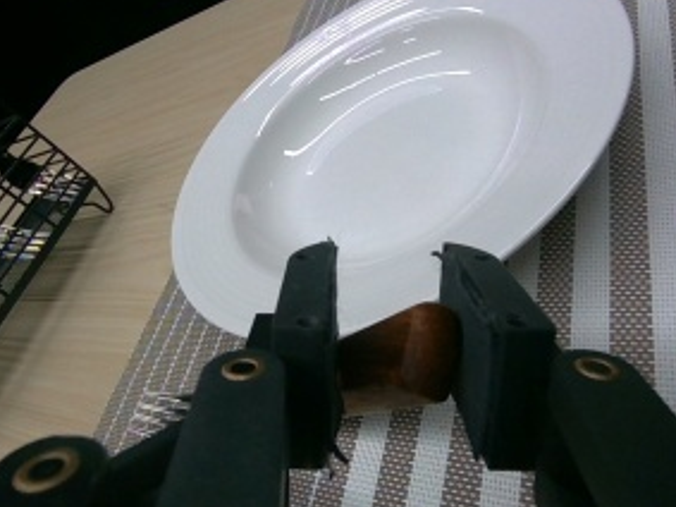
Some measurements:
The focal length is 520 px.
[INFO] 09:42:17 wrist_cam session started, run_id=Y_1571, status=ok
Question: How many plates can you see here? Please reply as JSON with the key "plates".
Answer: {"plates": 1}

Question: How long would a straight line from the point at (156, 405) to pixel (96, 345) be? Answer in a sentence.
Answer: The point at (156, 405) and pixel (96, 345) sit about 82 mm from each other.

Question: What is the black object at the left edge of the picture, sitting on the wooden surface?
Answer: A black wire basket

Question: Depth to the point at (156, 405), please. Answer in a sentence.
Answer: The distance between the lens and the point at (156, 405) is 244 mm.

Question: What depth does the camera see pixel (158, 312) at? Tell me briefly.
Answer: Pixel (158, 312) is at a depth of 288 mm.

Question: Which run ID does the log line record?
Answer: The log line records the run ID Y_1571.

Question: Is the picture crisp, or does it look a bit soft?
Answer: It looks a bit soft, with fine details slightly blurred.

